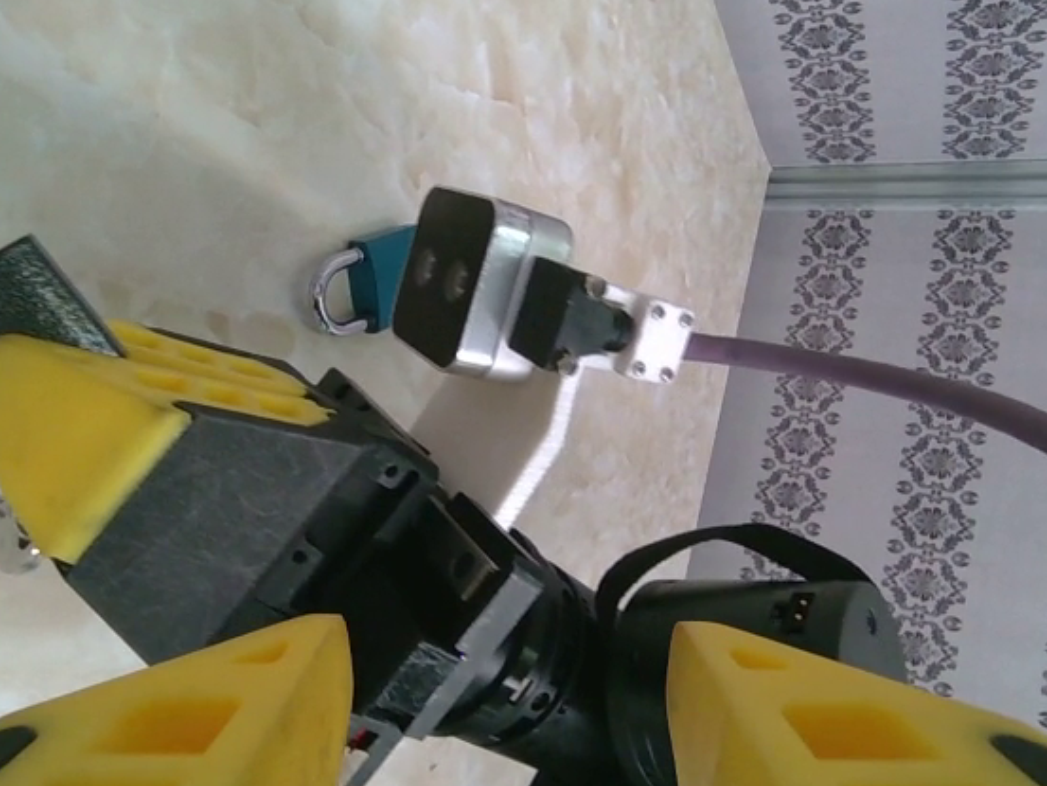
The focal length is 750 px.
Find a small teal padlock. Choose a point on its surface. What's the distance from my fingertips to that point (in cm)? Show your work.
Where the fingertips would meet: pixel (510, 657), depth ~ 9.4 cm
Small teal padlock: pixel (375, 260), depth ~ 28.6 cm
Ahead = object depth - fingertip depth = 28.6 - 9.4 = 19.2 cm
Right of the fingertips ~ -5.0 cm
Down from the fingertips ~ -8.2 cm
Straight-line distance = sqrt(ahead**2 + right**2 + down**2) = sqrt(19.2**2 + (-5.0)**2 + (-8.2)**2) = 21.5 cm
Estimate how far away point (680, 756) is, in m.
0.09
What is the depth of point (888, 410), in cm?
76.3
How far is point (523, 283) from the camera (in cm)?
17.0
